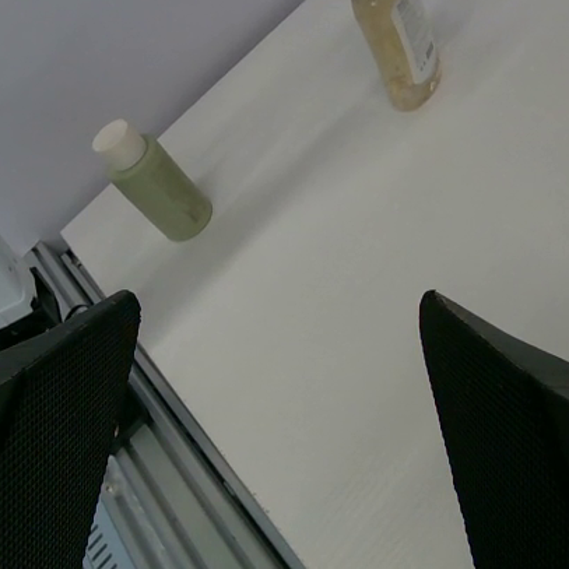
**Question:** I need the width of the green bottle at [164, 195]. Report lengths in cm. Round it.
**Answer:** Approximately 7 cm.

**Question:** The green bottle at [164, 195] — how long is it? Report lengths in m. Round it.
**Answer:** That's around 0.16 m.

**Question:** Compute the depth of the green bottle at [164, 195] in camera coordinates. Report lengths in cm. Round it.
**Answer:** Roughly 62 cm.

